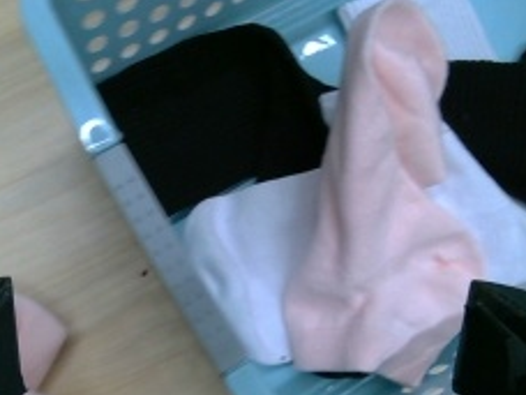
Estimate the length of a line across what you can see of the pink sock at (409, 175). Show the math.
True span ≈ 13.6 cm
Edge pixels: (362, 371), (441, 48)
Span in pixels = sqrt((441 - 362)^2 + (371 - 48)^2) = 333 px
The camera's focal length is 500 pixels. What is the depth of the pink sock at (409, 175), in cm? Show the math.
Distance from the camera = focal length * true span / span in pixels = 500 * 13.6 / 333 = 20.4 cm
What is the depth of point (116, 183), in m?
0.16
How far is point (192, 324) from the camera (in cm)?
15.5
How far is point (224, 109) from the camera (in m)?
0.24
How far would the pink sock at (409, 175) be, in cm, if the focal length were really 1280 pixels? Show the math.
Distance from the camera = focal length * true span / span in pixels = 1280 * 13.6 / 333 = 52.3 cm
